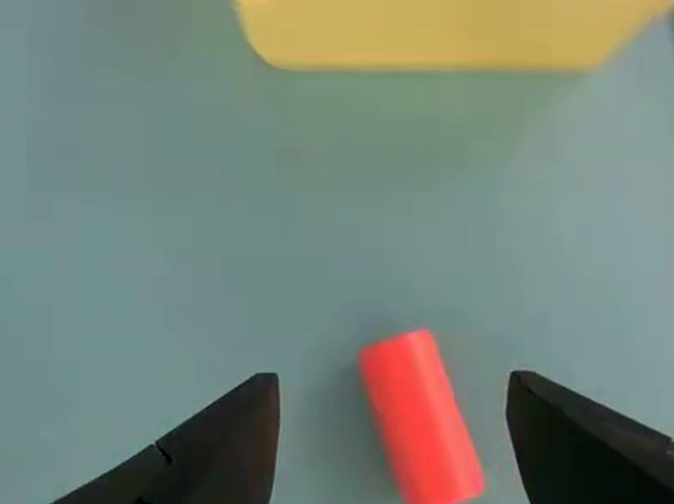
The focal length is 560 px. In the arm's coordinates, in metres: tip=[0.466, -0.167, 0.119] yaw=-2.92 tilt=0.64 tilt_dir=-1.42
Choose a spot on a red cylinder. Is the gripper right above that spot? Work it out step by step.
Red cylinder: at (424, 434)
Going straight down, the gripper lands at: (363, 435)
Offset right in the picture ≈ 0.020 m
Offset up in the picture ≈ 0.000 m
Picture right, in the arm's axes = (cos(yaw), sin(yaw)) = (cos(-2.92), sin(-2.92)) = (-0.976, -0.220)
Picture up, in the arm's axes = (-sin(yaw), cos(yaw)) = (0.220, -0.976)
Move = offset right · picture right + offset up · picture up = 0.020 · (-0.976, -0.220) + 0.000 · (0.220, -0.976) = (-0.020, -0.004) m
New position = tip + move = (0.466, -0.167) + (-0.020, -0.004) = (0.446, -0.171) m
Distance to move = √((-0.020)² + (-0.004)²) = 0.02040 m
Lined up (within 0.02 m)? 0.02040 ≥ 0.02, so no
